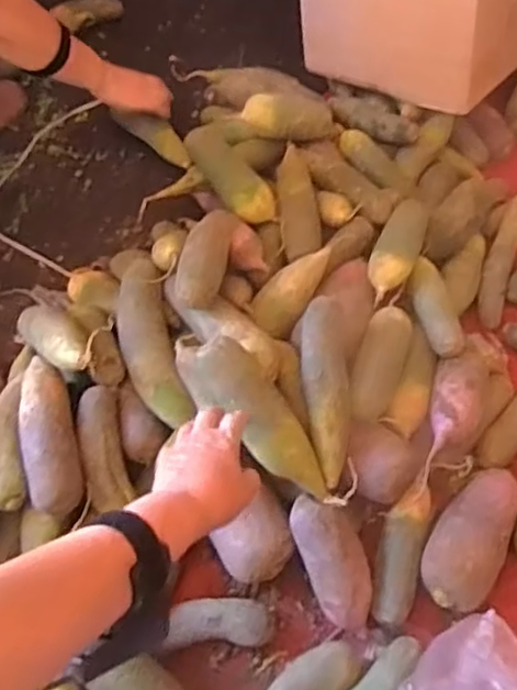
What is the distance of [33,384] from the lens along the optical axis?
77.8cm

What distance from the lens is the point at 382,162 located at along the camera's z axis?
38.64 inches

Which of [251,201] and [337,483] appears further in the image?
[251,201]

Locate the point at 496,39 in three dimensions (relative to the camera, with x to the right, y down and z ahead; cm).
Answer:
(36.1, -46.4, 93.5)

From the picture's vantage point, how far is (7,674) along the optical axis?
1.206 feet

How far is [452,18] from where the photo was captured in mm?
867

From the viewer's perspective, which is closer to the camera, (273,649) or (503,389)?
(273,649)

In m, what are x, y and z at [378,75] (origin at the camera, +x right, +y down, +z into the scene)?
(0.190, -0.431, 1.015)

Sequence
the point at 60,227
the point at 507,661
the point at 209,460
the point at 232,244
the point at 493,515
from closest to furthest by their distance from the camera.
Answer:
the point at 209,460 → the point at 507,661 → the point at 493,515 → the point at 232,244 → the point at 60,227

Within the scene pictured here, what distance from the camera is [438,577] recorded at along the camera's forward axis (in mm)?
742

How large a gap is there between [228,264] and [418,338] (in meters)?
0.253

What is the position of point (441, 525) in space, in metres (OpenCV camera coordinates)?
(0.207, 0.197, 0.770)

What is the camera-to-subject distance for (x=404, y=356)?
82.1 centimetres

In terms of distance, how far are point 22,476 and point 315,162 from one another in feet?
1.803

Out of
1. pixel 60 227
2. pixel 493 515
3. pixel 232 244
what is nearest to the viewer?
pixel 493 515

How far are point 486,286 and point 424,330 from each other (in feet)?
0.530

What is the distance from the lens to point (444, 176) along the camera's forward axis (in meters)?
1.026

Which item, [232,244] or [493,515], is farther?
[232,244]

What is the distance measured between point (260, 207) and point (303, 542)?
428mm

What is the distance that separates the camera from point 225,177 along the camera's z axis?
3.116 ft

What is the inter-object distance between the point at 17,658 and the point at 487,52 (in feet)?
3.058

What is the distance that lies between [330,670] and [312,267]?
17.27 inches

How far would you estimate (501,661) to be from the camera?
692 millimetres
